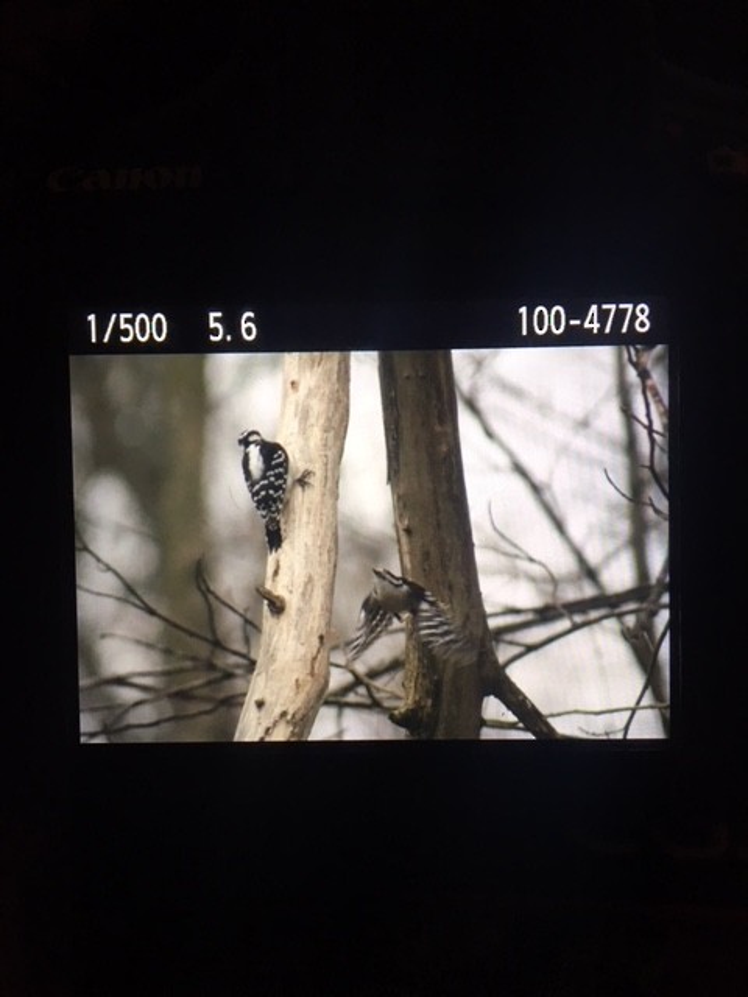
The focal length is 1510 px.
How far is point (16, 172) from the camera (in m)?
0.164
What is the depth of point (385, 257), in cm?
15.6
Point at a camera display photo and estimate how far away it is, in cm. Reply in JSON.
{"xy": [374, 525], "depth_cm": 15.5}
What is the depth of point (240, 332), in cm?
15.6
